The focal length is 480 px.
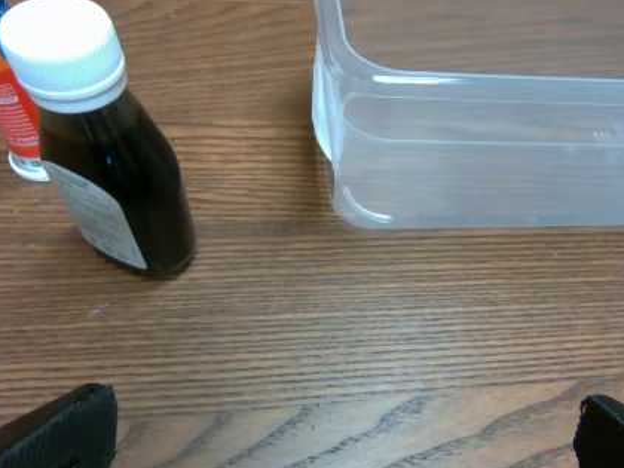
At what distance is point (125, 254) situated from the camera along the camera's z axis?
20.3 centimetres

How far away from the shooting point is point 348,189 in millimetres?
222

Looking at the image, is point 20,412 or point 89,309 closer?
point 20,412

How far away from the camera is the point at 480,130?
19.3 centimetres

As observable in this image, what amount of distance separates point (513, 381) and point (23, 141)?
24.4cm

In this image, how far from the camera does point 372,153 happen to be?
0.660 feet

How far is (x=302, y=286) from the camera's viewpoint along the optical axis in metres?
0.22

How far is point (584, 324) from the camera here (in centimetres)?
21.5

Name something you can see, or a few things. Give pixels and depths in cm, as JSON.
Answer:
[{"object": "white cap", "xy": [63, 51], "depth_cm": 13.4}]

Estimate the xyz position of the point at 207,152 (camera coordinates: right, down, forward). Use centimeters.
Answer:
(-5.5, -4.4, 26.4)

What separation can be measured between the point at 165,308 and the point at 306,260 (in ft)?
0.21

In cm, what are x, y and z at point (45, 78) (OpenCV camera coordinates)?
(-7.2, -4.3, 13.7)

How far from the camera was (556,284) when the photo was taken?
227 mm

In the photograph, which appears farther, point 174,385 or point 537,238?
point 537,238

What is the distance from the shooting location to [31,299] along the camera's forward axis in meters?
0.21

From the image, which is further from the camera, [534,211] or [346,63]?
[534,211]

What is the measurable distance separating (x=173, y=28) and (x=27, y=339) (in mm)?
218

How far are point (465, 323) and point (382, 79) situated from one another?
113mm
